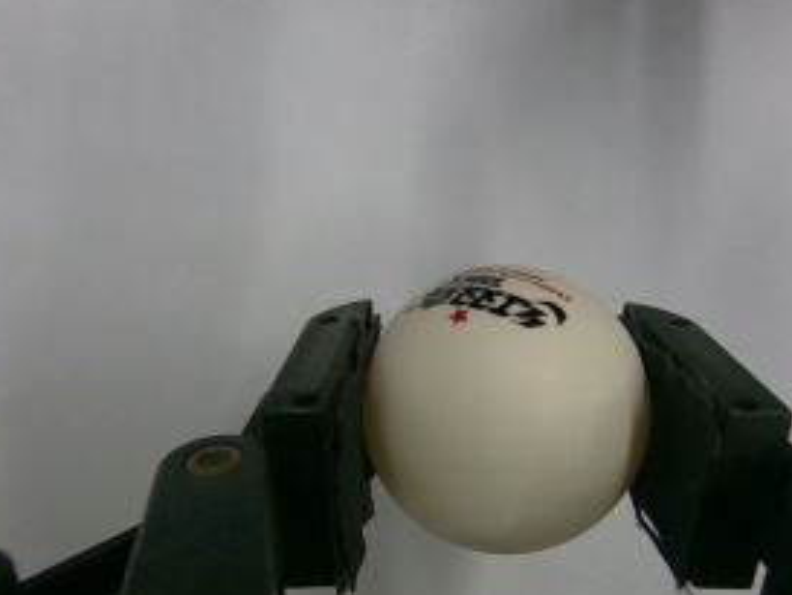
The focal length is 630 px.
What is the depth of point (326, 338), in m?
0.090
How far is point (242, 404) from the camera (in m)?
0.145
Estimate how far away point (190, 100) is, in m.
0.150
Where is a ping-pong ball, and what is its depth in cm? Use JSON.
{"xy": [503, 404], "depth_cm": 6.3}
